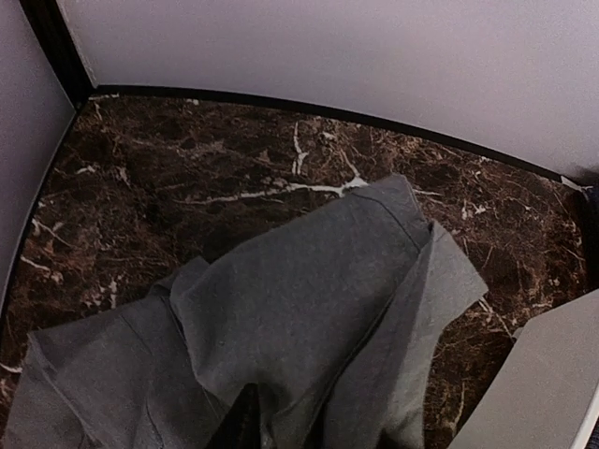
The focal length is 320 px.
The camera depth at point <114, 12> is 27.0 cm.
The camera is separated from point <355, 90> by 36.1 cm.
The camera is separated from point <212, 139> by 33.7 cm.
The distance from the camera to point <449, 353> comes out to 27.8 cm.
The distance from the camera to point <170, 50> is 32.5 cm.
The Euclidean distance from point <486, 65> to point <326, 133> measures 20.8 cm.
Measured point to point, point <170, 50> and point <355, 90> are 22.8 cm apart.
The z-distance from the camera to point <486, 65> is 28.5 cm.
